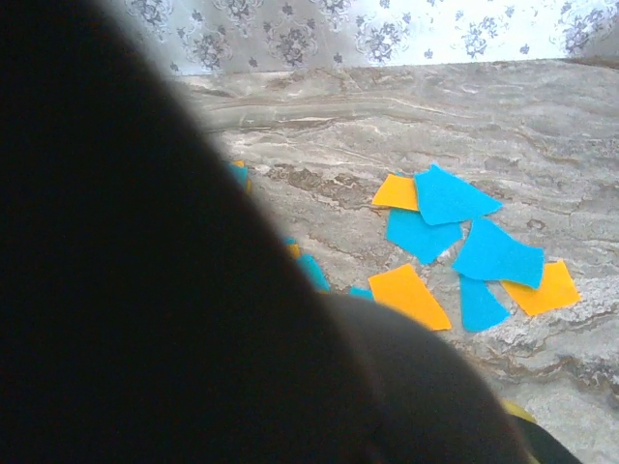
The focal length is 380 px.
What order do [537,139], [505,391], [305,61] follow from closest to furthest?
[505,391]
[537,139]
[305,61]

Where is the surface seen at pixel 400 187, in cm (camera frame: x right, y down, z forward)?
(8.7, -4.4, 36.3)

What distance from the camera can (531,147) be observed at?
0.383 meters

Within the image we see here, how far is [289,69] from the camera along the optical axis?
0.517m

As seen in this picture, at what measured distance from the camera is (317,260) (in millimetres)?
328

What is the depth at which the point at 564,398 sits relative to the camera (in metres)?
0.244

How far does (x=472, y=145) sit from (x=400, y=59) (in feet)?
0.572

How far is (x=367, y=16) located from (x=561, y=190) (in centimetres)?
29.7

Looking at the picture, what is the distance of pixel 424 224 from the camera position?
1.106 feet

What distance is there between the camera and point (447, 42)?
0.469 m

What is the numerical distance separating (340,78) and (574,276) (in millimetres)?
351

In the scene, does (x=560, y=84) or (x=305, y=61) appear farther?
(x=305, y=61)

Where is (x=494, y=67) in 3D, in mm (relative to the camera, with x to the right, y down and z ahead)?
(232, -209, 472)

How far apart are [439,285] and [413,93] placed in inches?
10.38

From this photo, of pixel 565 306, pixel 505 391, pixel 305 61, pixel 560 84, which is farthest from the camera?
pixel 305 61

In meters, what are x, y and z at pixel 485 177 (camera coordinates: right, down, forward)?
(0.169, -0.054, 0.365)

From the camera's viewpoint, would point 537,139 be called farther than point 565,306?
Yes

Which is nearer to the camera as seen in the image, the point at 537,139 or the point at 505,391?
the point at 505,391

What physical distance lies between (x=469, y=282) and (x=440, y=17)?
0.333 metres

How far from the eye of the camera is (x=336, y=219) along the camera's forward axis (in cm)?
35.4

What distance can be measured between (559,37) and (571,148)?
0.174m

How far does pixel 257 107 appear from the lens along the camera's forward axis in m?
0.474

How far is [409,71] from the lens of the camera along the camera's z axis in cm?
48.7
